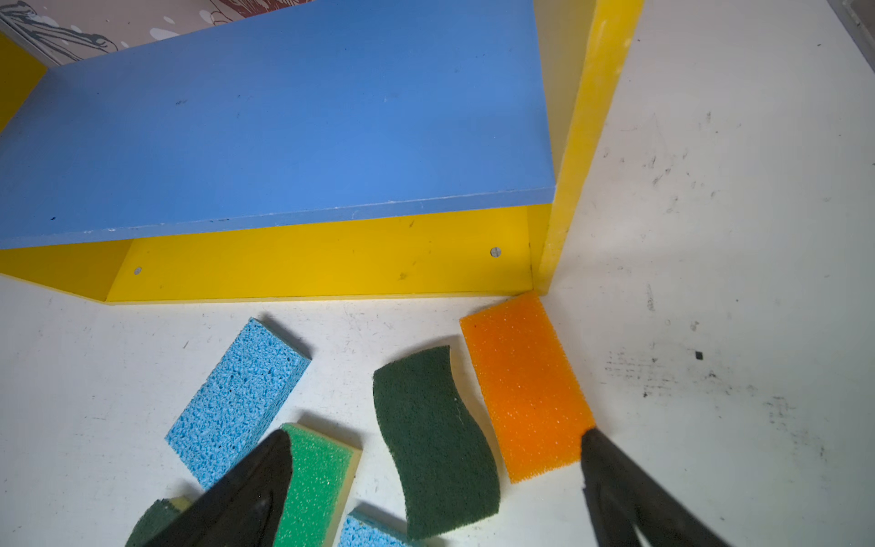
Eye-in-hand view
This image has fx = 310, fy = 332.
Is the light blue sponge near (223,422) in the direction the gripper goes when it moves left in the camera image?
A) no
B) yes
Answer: B)
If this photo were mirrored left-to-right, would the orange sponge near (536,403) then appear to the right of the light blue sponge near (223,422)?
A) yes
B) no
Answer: B)
